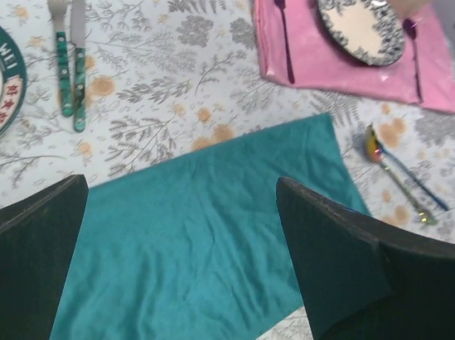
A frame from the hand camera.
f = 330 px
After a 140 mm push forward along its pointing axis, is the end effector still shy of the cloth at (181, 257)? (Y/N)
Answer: N.
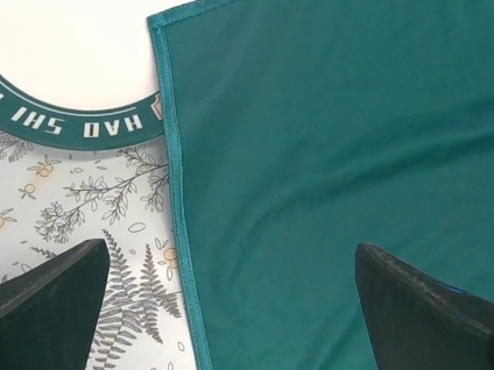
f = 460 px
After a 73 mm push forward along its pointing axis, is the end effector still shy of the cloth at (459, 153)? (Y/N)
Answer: Y.
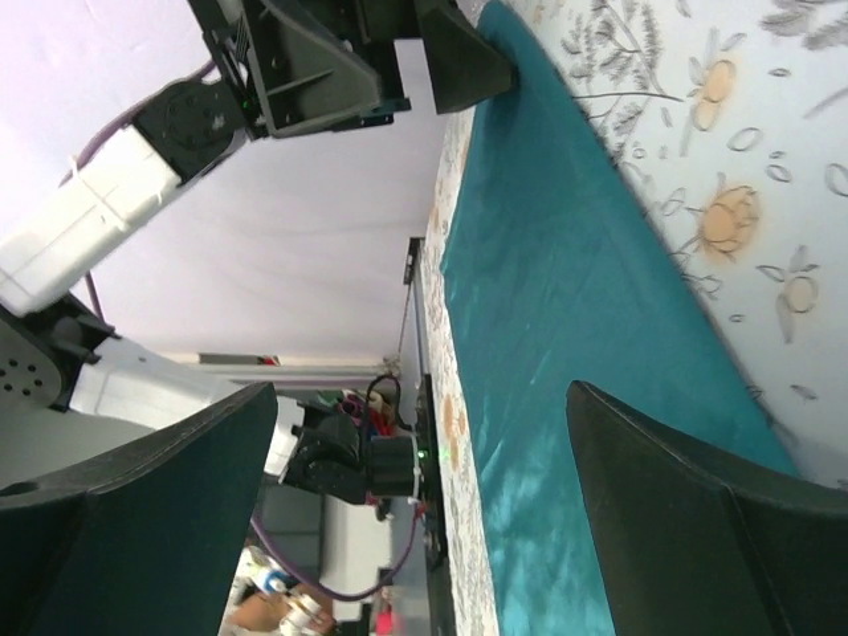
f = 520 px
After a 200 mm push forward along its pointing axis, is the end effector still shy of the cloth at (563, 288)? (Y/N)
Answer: N.
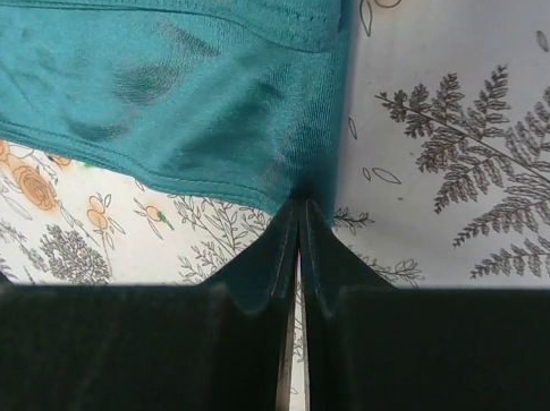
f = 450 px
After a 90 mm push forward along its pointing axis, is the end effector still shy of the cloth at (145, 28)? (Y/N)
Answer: N.
